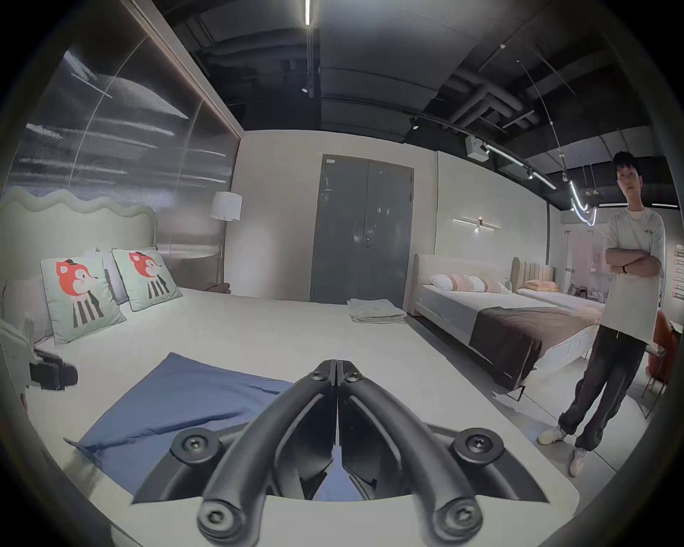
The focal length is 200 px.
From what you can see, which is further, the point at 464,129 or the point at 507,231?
the point at 507,231

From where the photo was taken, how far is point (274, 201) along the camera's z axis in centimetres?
272.6

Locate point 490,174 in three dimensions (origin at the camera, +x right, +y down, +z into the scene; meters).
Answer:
(2.903, -1.951, 2.933)

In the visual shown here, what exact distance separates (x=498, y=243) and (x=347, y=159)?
10.283ft

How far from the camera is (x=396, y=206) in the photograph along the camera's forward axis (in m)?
2.89

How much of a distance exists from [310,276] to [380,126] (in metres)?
2.49

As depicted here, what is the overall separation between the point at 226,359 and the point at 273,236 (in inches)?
97.21

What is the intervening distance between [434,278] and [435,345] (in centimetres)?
102.4

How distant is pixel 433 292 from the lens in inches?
95.29

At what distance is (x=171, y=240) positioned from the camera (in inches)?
60.27

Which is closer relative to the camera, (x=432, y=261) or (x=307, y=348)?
(x=307, y=348)

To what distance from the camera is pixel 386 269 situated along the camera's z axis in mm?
2990

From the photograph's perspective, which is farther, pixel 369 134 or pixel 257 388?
pixel 369 134

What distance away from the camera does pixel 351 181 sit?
2.79m

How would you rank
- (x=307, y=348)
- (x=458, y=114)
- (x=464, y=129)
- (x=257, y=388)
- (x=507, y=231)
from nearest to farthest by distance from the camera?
1. (x=257, y=388)
2. (x=307, y=348)
3. (x=464, y=129)
4. (x=458, y=114)
5. (x=507, y=231)

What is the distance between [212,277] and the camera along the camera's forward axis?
7.962 ft

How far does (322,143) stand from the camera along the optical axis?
8.794ft

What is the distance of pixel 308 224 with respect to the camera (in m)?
2.81

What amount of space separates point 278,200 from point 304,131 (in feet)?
3.98

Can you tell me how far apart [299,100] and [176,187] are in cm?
250.9

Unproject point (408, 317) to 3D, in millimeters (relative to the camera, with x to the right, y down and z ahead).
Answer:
(1002, 654, 2907)

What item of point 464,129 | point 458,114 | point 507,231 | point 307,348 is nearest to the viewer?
point 307,348

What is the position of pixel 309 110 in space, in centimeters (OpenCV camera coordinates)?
(-53.4, -267.7, 257.7)
